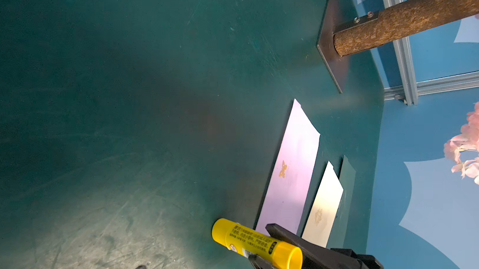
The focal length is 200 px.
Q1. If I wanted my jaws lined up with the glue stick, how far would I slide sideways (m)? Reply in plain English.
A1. Maybe 0.011 m to the right.

